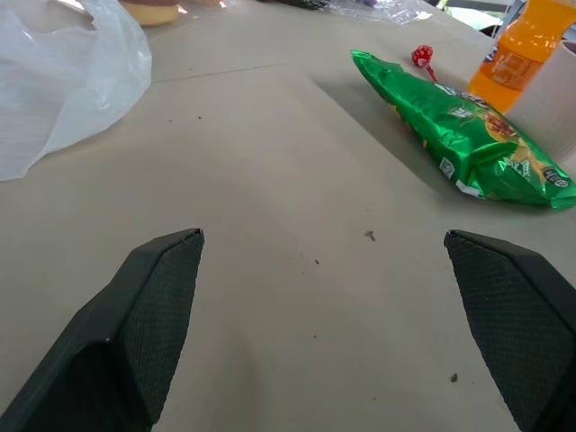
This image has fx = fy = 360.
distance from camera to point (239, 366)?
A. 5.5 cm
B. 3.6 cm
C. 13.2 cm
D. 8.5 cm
C
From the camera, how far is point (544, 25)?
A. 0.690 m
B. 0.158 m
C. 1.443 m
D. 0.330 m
D
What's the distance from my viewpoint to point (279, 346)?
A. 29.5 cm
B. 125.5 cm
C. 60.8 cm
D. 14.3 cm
D
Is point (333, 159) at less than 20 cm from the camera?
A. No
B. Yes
A
